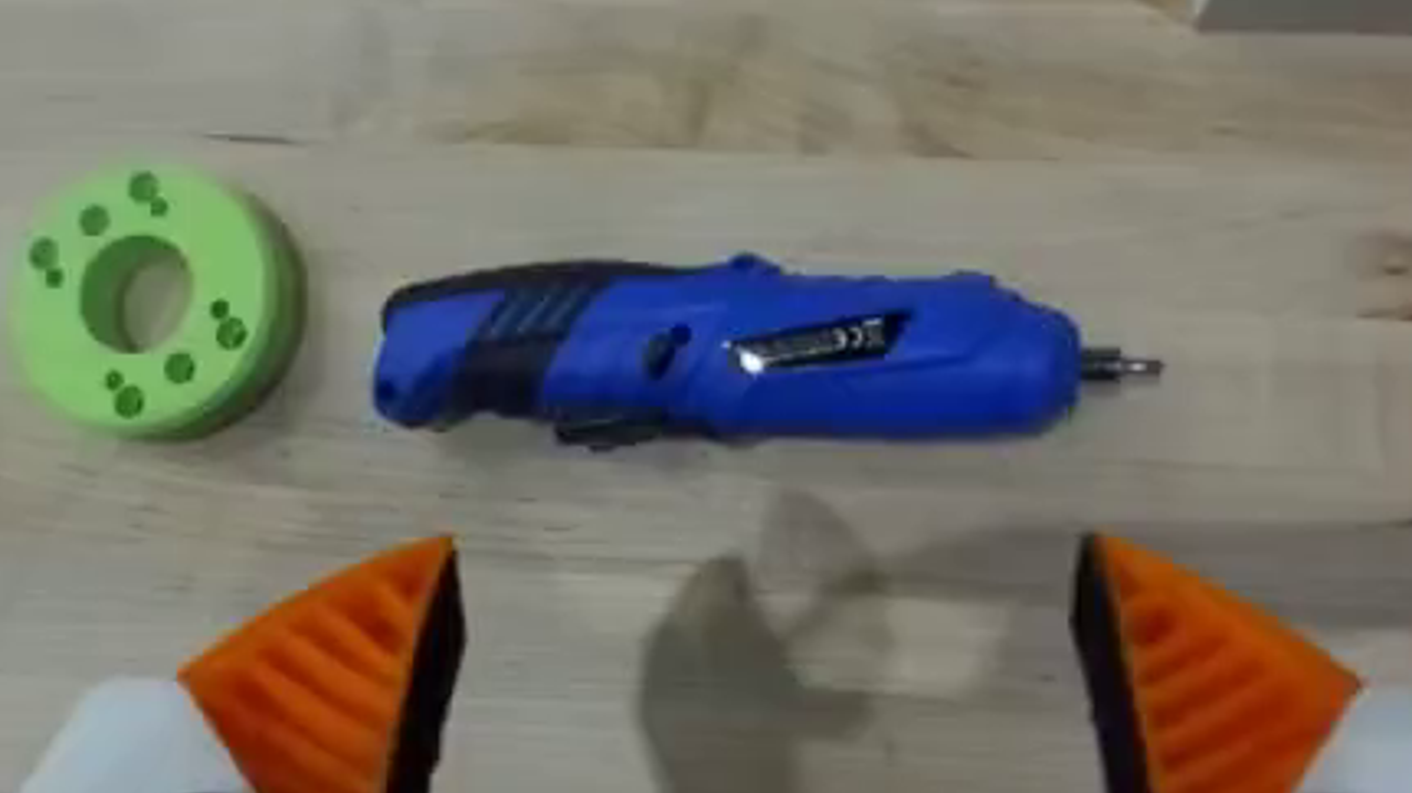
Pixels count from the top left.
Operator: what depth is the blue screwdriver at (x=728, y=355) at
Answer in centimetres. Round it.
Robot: It's 33 centimetres away.
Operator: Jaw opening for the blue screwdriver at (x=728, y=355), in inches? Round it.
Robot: It's about 2 inches across.
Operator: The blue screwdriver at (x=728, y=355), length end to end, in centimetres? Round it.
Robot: It's 20 centimetres long.
